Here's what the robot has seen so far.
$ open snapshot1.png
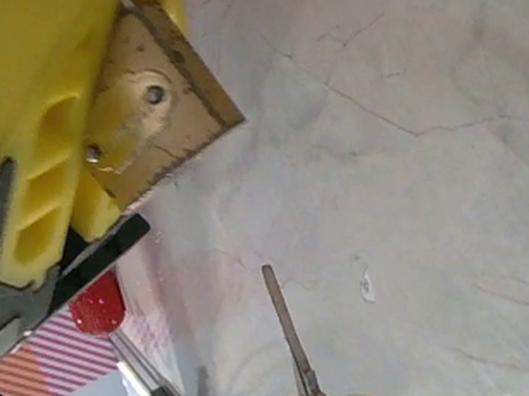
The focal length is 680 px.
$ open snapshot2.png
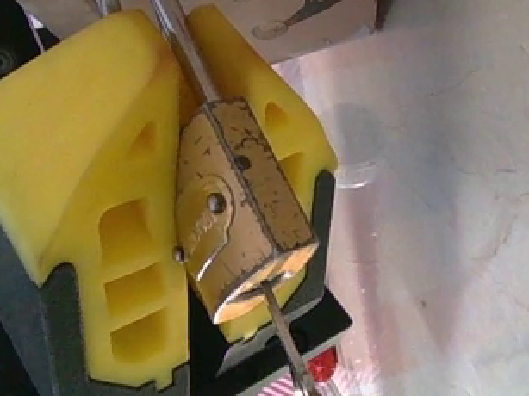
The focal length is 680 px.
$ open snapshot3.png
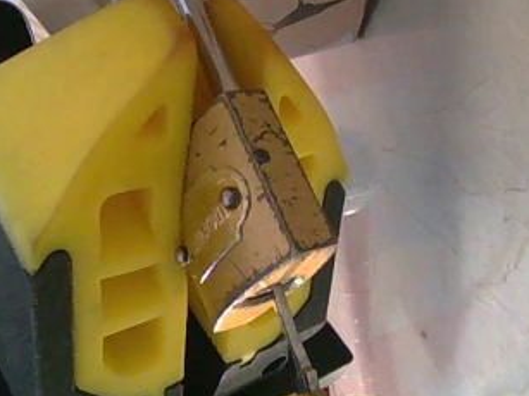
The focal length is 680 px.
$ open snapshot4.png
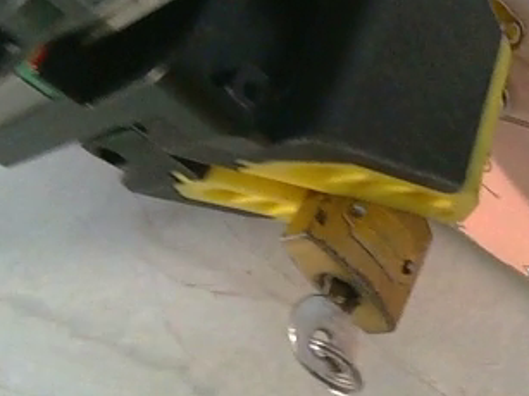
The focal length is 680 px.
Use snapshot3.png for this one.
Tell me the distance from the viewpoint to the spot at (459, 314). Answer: 20.8 cm
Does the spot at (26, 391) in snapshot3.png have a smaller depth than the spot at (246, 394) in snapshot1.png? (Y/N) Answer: Y
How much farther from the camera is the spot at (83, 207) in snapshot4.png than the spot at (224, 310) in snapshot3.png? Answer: 13.3 cm
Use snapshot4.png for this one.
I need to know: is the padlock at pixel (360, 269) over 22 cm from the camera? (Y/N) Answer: N
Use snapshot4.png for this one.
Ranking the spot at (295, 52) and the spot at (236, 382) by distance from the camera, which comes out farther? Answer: the spot at (236, 382)
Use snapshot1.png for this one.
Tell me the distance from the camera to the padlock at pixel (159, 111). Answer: 11.4 cm
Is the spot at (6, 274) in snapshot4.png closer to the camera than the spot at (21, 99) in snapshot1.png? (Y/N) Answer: N
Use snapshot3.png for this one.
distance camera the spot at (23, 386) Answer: 10.7 cm
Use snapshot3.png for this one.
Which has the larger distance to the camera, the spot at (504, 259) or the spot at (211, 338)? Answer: the spot at (504, 259)
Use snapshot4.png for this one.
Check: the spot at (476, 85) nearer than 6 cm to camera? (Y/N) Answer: N
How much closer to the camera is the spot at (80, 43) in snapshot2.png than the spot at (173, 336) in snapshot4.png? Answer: 9.4 cm
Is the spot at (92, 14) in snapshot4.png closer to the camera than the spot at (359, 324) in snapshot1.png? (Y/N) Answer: Y
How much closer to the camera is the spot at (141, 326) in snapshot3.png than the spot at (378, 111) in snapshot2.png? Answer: 14.2 cm
